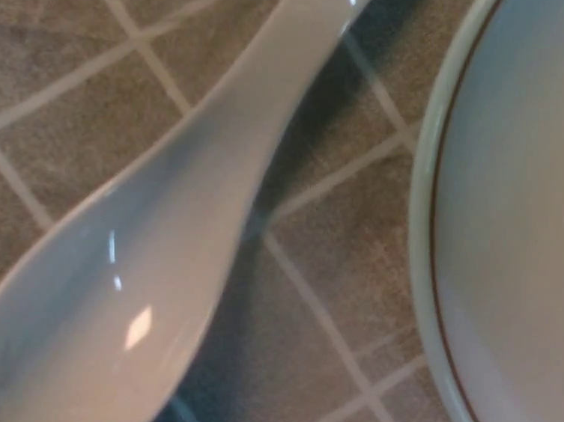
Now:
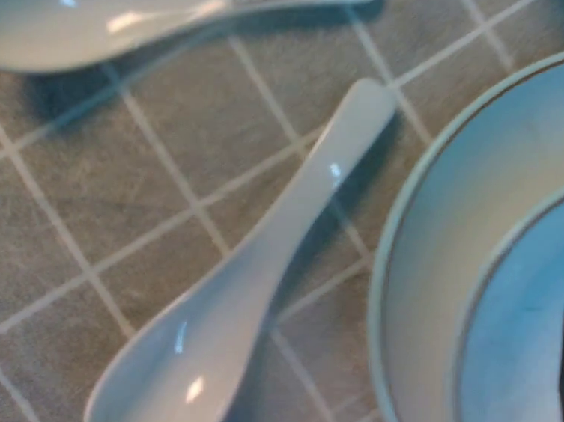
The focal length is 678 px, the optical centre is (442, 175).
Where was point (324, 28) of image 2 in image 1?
out of view
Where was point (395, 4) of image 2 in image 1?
out of view
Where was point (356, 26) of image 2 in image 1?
out of view
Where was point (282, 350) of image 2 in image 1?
[275, 262]
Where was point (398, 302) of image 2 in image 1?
[449, 202]
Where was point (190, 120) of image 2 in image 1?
out of view
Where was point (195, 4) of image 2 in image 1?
out of view
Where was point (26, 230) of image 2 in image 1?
out of view
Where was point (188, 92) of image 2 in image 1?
out of view
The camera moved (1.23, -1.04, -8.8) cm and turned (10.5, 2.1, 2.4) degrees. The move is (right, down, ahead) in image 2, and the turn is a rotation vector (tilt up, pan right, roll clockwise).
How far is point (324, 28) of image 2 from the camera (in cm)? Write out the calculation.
Match in image 1: out of view, so can't triangulate
Estimated depth ≈ 25.0 cm
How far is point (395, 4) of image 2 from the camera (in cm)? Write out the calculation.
Match in image 1: out of view, so can't triangulate
Estimated depth ≈ 25.4 cm
